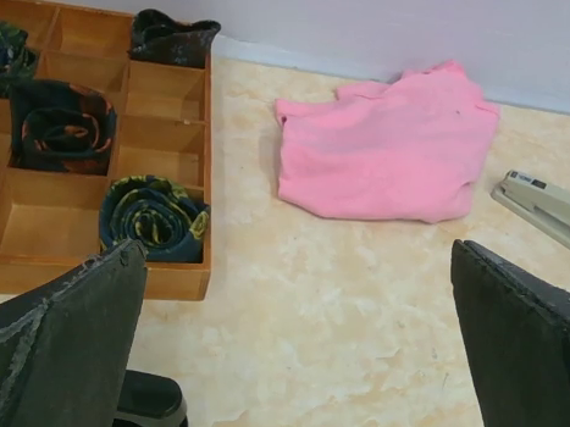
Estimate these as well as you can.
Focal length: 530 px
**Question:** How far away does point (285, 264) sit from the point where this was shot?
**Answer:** 50.1 centimetres.

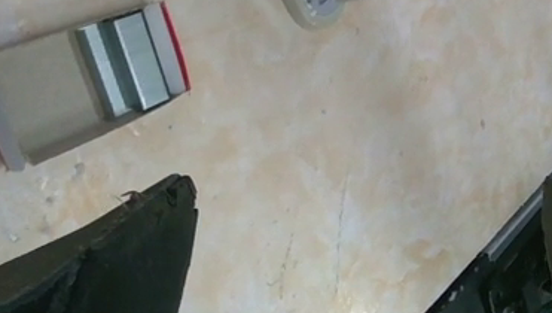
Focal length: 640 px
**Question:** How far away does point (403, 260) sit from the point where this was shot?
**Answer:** 39.1 centimetres.

